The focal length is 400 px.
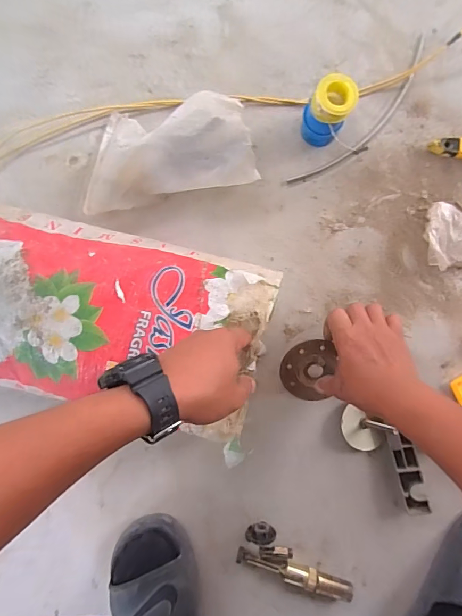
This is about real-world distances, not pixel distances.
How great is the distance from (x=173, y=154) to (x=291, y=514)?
0.500 metres

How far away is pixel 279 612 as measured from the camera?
52.0cm

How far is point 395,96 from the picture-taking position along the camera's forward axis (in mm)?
582

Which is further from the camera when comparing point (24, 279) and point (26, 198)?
point (26, 198)

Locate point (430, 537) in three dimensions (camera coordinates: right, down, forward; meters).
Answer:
(0.261, 0.299, 0.518)

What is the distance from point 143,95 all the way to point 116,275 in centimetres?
31.8

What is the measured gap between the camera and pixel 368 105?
1.909 ft

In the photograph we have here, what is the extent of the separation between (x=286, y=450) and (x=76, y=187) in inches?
18.66

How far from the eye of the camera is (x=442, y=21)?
593 mm

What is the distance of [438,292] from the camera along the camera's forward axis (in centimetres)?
55.2

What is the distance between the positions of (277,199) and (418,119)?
241 millimetres

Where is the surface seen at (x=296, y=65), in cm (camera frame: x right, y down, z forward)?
(9.7, -36.2, 59.2)

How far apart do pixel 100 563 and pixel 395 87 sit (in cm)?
79.4

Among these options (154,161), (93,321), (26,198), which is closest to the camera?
(93,321)

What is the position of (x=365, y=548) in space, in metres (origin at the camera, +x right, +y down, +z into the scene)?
(0.179, 0.321, 0.528)

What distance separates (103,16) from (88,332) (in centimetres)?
50.8

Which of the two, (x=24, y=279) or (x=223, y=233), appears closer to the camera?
(x=24, y=279)

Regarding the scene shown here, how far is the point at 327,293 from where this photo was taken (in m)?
0.552

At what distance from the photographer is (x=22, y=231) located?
0.486 metres

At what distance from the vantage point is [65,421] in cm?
25.9

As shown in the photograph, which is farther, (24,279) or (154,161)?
(154,161)

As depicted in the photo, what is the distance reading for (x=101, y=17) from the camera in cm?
61.1

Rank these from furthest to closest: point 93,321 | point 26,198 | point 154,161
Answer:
point 26,198 > point 154,161 > point 93,321
